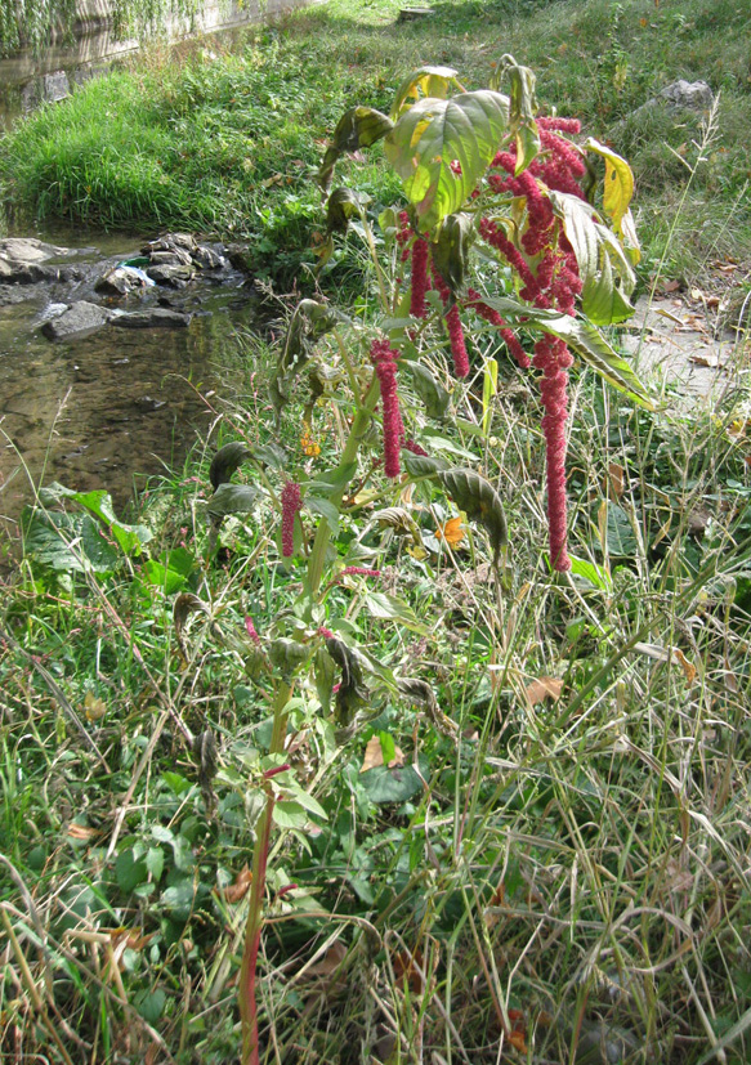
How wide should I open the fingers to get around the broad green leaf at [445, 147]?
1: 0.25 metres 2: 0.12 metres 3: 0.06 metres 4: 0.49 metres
2
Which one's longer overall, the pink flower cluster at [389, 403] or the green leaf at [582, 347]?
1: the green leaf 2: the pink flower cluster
1
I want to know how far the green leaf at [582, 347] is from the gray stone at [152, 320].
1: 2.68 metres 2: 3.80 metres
2
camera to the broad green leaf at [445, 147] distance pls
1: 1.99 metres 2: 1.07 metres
2
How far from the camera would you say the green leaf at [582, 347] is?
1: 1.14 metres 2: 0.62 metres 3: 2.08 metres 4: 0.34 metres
1
